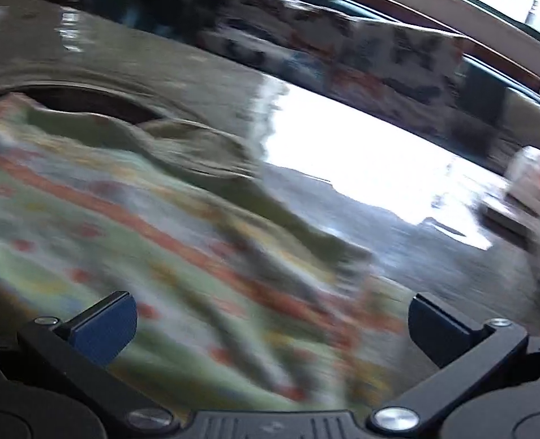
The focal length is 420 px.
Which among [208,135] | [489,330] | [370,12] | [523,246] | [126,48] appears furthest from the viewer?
[370,12]

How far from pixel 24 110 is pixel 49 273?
0.177 meters

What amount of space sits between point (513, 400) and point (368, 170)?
367mm

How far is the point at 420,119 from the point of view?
1750 millimetres

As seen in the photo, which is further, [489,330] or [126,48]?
[126,48]

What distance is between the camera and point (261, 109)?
1.475ft

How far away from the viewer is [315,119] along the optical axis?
47.5 centimetres

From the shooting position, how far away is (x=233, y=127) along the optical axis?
0.392 m

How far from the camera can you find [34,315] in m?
0.152

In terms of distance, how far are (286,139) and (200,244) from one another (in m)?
0.215

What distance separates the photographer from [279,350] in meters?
0.183

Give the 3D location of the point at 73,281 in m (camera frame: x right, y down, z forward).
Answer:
(-0.087, 0.028, 0.172)

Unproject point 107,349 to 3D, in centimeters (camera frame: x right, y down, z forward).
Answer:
(-4.5, 3.6, 10.7)

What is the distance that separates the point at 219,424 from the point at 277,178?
11.35 inches

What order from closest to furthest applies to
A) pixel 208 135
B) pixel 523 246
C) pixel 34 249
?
pixel 34 249 < pixel 208 135 < pixel 523 246

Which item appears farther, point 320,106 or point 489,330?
point 320,106

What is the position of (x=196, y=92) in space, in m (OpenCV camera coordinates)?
(-0.080, -0.136, 0.434)

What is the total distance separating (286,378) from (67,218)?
0.441 ft

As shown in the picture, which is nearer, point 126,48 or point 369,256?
point 369,256

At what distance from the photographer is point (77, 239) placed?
192 mm

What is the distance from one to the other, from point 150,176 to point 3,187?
93mm

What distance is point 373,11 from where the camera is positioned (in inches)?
75.48

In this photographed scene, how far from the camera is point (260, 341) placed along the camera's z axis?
184 mm
